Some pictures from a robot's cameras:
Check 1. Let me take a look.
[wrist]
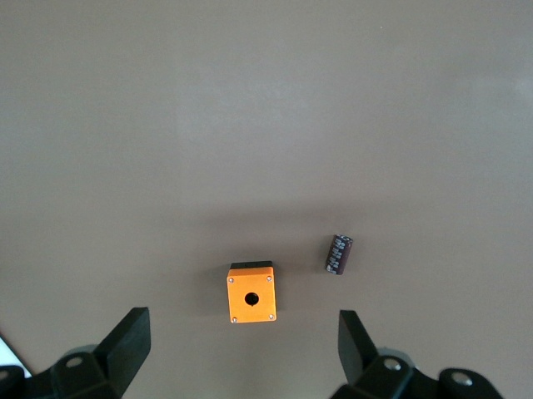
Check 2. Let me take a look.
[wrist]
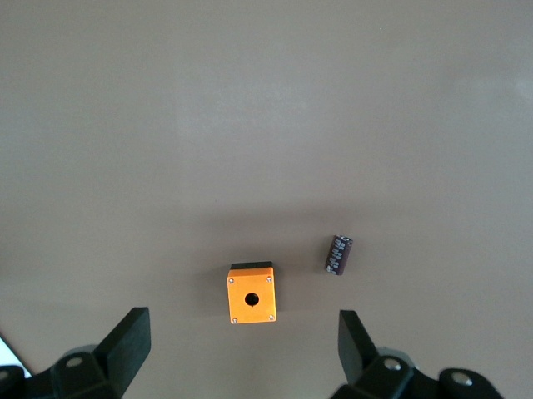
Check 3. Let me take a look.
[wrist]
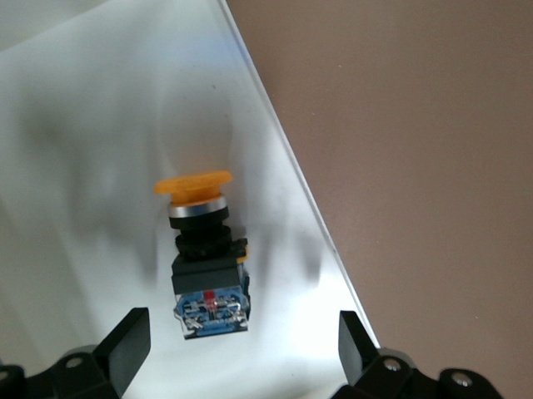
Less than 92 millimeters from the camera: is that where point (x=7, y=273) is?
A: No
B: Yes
A
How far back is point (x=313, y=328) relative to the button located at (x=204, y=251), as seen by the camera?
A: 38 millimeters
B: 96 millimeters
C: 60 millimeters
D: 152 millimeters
A
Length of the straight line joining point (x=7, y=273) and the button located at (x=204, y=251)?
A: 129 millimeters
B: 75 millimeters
A
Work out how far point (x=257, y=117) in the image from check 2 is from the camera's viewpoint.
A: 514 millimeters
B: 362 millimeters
A
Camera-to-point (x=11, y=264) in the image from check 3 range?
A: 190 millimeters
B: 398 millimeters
A
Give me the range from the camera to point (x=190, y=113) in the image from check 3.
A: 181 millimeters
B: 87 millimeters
A
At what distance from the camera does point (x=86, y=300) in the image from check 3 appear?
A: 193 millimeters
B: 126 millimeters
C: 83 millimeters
A
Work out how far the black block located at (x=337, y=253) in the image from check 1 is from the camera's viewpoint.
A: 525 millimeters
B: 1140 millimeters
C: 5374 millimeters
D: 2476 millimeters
A
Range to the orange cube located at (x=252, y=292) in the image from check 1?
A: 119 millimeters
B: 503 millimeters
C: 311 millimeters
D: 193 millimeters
B
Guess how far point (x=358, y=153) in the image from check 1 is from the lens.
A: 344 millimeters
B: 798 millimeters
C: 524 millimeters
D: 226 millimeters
C
